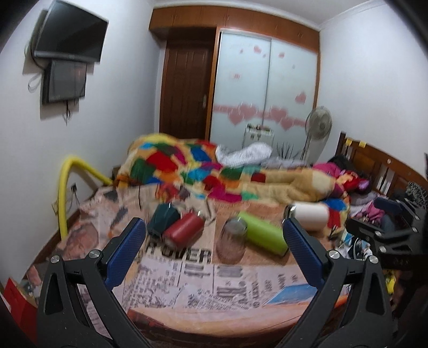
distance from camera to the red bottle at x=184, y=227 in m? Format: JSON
{"answer_m": 0.373}
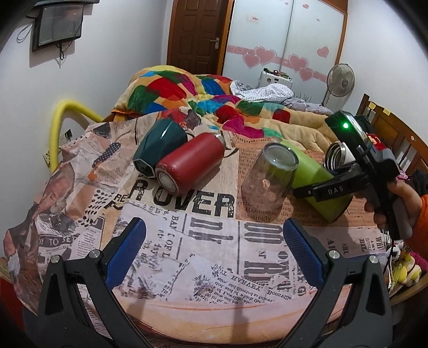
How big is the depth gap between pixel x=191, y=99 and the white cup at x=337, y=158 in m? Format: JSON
{"answer_m": 0.399}
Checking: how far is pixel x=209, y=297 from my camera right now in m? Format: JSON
{"answer_m": 0.144}
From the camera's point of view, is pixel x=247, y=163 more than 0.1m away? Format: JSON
{"answer": true}
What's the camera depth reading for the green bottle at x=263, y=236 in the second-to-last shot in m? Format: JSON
{"answer_m": 0.369}
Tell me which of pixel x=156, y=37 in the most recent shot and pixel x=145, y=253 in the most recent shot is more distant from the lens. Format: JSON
{"answer": "pixel x=156, y=37 in the most recent shot"}
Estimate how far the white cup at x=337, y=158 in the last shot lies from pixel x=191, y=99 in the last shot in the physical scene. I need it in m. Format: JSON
{"answer_m": 0.619}
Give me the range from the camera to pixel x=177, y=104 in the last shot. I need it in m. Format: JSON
{"answer_m": 0.562}
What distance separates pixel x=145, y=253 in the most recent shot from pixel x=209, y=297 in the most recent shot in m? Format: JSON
{"answer_m": 0.093}
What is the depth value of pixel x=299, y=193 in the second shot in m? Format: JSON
{"answer_m": 0.234}
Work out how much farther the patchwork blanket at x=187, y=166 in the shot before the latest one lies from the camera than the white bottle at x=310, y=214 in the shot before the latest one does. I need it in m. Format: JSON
{"answer_m": 0.564}
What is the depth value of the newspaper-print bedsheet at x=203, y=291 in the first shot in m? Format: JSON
{"answer_m": 0.271}
